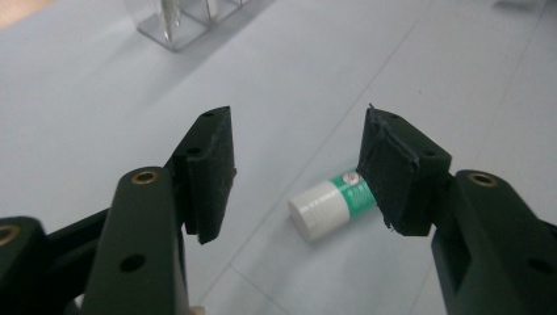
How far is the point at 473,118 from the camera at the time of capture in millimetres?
212

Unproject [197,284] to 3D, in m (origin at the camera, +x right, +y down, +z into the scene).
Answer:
(-0.044, 0.069, 0.155)

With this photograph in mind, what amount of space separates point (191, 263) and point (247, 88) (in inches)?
5.26

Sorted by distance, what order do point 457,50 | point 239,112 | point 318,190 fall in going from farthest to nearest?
point 457,50 → point 239,112 → point 318,190

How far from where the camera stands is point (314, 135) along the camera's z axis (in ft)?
0.667

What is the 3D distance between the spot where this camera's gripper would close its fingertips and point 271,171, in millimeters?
84

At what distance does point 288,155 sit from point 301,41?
117mm

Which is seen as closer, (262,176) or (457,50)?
(262,176)

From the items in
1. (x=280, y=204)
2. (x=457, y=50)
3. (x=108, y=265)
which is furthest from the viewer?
(x=457, y=50)

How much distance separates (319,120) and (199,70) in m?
0.109

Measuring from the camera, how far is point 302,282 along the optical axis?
0.156 meters

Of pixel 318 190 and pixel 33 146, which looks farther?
pixel 33 146

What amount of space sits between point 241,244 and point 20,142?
0.573 feet

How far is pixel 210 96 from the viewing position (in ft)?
0.725

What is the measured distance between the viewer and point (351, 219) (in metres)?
0.174

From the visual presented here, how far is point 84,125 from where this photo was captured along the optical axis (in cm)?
20.7

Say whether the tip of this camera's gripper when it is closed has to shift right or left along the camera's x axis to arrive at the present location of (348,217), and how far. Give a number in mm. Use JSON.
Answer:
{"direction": "right", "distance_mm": 34}

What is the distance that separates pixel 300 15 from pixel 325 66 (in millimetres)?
71

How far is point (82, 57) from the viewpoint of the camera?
0.794ft

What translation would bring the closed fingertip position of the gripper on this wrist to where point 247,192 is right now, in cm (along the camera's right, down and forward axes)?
(-2.4, 2.7, 7.5)

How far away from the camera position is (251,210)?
17.6 centimetres

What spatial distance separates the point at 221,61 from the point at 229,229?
0.143m

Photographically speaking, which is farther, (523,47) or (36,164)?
(523,47)

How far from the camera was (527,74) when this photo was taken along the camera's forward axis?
235 millimetres

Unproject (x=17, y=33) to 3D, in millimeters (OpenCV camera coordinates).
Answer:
(-235, -112, 256)

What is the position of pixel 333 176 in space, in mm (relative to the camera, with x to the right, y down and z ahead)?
(36, 12, 188)

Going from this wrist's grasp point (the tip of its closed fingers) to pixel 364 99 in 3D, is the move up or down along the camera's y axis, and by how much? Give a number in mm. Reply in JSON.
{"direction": "up", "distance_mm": 40}
